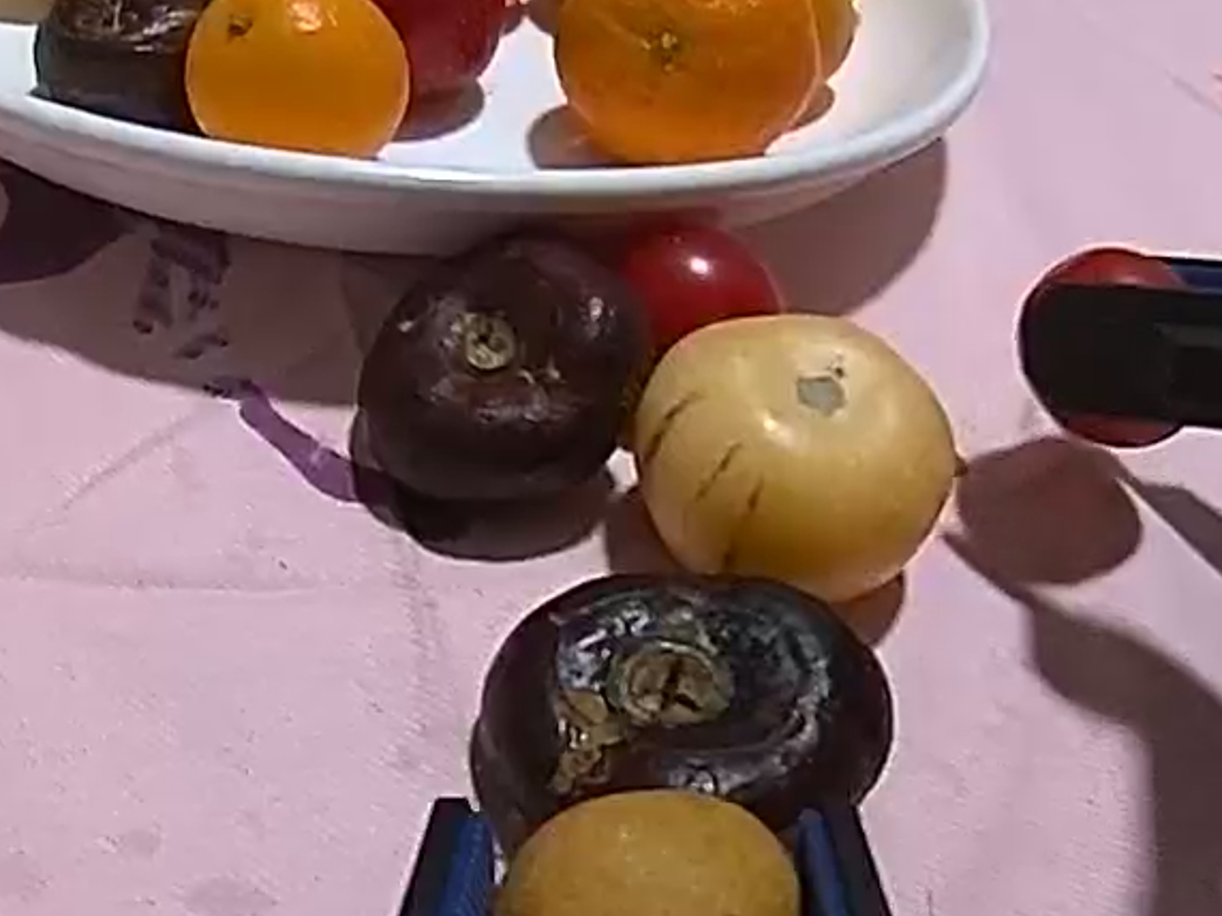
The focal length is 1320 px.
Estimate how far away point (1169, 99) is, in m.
0.33
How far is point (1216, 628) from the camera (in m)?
0.20
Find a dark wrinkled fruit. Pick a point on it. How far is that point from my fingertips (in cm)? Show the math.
Where the fingertips would meet: pixel (633, 860), depth ≈ 13.1 cm
Dark wrinkled fruit: pixel (735, 688), depth ≈ 14.6 cm
Forward = object depth − fingertip depth = 14.6 − 13.1 = 1.5 cm
Right of the fingertips ≈ 1.1 cm
Down from the fingertips ≈ -1.6 cm
Distance = √(forward² + right² + down²) = √(1.5² + 1.1² + (-1.6)²) = 2.5 cm
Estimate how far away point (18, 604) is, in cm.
15.6
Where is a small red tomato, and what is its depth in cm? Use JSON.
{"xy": [685, 270], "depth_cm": 19.2}
